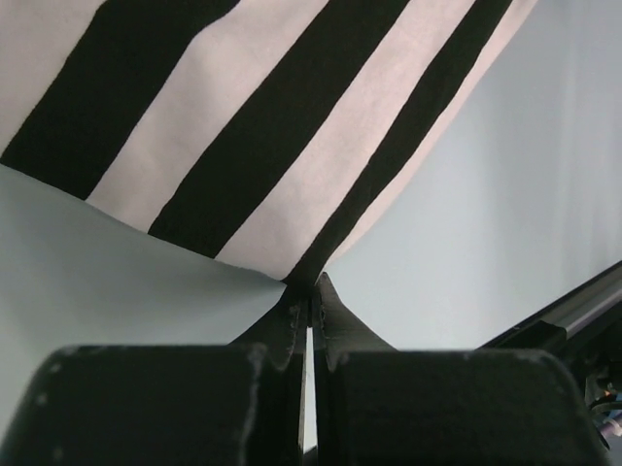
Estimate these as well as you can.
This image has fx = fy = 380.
(1) Quick one: depth of the striped cloth seen at (262, 136)?
[A] 13.4cm
[B] 22.6cm
Solution: A
(2) Quick one: depth of the spot at pixel (362, 220)?
[A] 31.7cm
[B] 16.3cm
Solution: B
(3) Quick one: depth of the spot at pixel (548, 340)?
[A] 14.5cm
[B] 27.9cm
Solution: B
(4) Quick one: depth of the spot at pixel (421, 266)?
[A] 34.0cm
[B] 19.0cm
[C] 109.5cm
[D] 61.0cm
Solution: B
(5) Quick one: depth of the spot at pixel (403, 38)?
[A] 4.2cm
[B] 8.0cm
[C] 15.3cm
Solution: C
